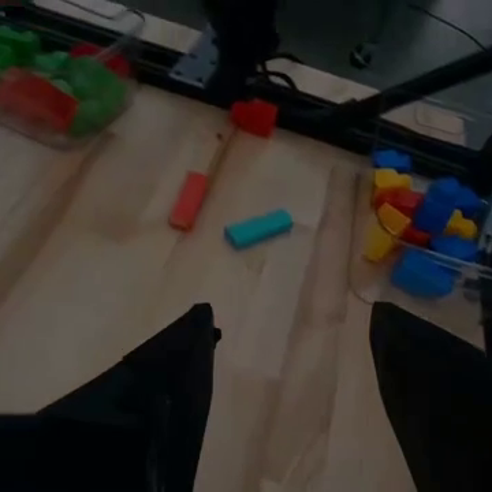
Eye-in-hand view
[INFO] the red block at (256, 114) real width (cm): 4.4
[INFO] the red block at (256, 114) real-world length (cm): 6.2
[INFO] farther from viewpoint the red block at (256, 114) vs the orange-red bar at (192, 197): red block
